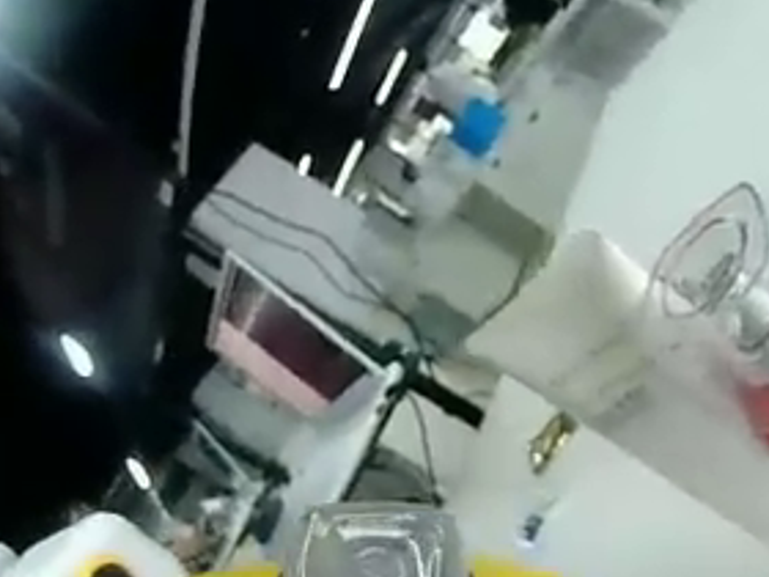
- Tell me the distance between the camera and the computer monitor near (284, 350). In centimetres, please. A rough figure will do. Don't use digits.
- Eighty-one centimetres.
